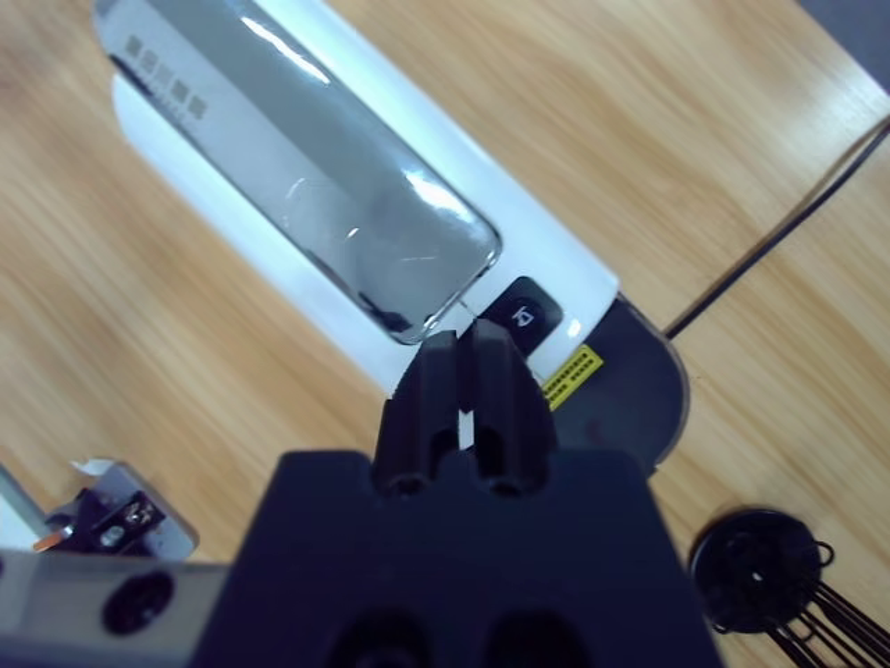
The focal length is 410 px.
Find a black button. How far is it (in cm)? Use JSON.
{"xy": [530, 313], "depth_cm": 13.4}
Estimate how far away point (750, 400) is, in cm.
34.3
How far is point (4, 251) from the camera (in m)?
0.384
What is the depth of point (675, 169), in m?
0.336
